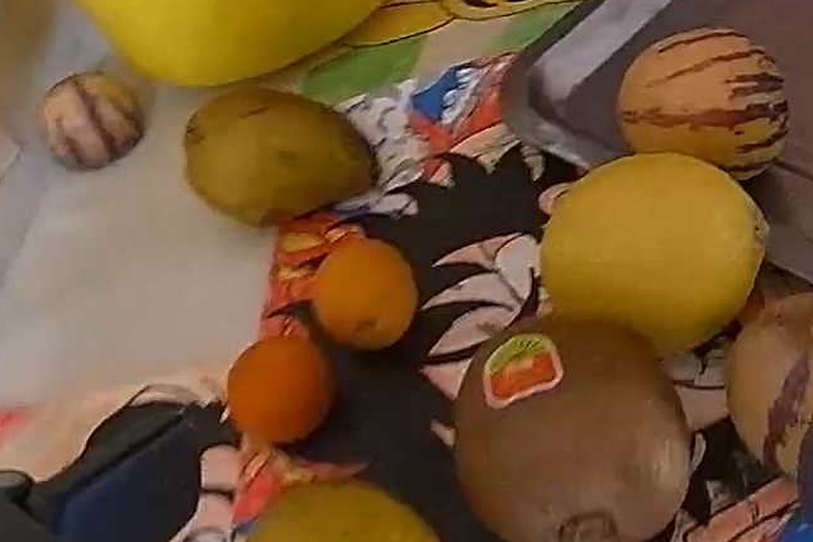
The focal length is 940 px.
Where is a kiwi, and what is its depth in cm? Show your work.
Location: (571, 427)
Opposite edges: (455, 439), (690, 439)
Span in the image = 690 − 455 = 235 px
Real span ≈ 5.4 cm
Distance = focal length × real span ÷ span in the image = 940 × 5.4 ÷ 235 = 21.6 cm
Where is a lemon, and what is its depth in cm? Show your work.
Location: (656, 245)
Opposite edges: (554, 207), (752, 285)
Span in the image = √((752 − 554)² + (285 − 207)²) = 213 px
Real span ≈ 5.6 cm
Distance = focal length × real span ÷ span in the image = 940 × 5.6 ÷ 213 = 24.7 cm
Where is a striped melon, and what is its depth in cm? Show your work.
Location: (705, 96)
Opposite edges: (625, 77), (788, 116)
Span in the image = √((788 − 625)² + (116 − 77)²) = 168 px
Real span ≈ 5.2 cm
Distance = focal length × real span ÷ span in the image = 940 × 5.2 ÷ 168 = 29.1 cm
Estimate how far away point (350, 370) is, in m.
0.292
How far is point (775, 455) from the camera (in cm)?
20.7
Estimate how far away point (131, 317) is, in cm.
34.5
